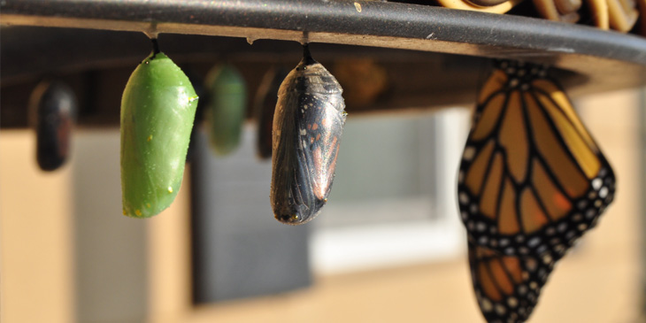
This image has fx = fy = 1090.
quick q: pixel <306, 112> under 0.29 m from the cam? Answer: yes
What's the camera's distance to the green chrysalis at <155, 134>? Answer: 0.161 m
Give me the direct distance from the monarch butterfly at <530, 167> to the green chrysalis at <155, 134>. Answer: 0.090 m
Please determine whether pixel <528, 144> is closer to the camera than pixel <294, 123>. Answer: no
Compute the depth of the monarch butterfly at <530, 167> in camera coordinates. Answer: 0.222 m
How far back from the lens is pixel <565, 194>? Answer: 0.217 m
